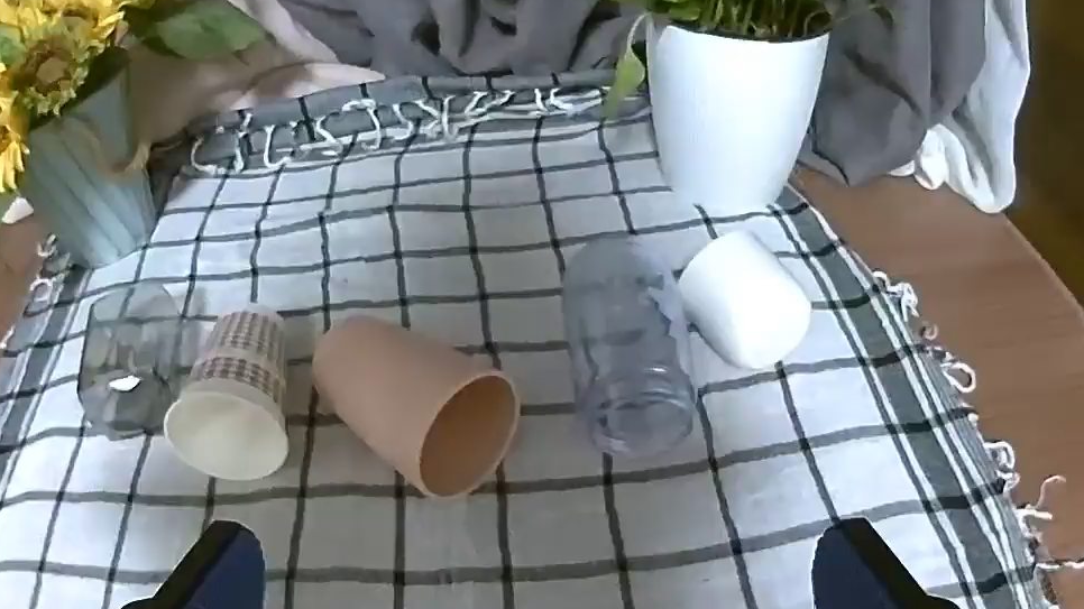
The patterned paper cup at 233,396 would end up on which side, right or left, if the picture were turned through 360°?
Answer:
left
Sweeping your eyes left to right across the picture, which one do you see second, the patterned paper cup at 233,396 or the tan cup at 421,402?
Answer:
the tan cup
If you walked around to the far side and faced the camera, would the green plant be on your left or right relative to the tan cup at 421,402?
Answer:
left
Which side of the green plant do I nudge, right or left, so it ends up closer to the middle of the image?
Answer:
right
